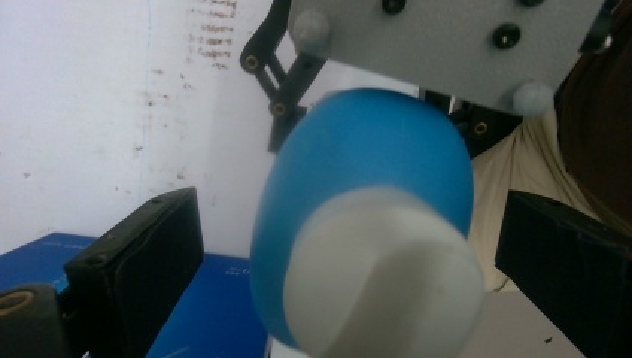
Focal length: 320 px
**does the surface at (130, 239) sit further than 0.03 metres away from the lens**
yep

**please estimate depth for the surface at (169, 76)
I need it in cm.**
30.9 centimetres

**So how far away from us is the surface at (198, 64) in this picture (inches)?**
12.1 inches

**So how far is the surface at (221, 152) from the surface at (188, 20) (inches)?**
5.0 inches

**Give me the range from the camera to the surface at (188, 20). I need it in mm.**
298 millimetres

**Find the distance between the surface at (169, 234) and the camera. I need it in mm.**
79 millimetres

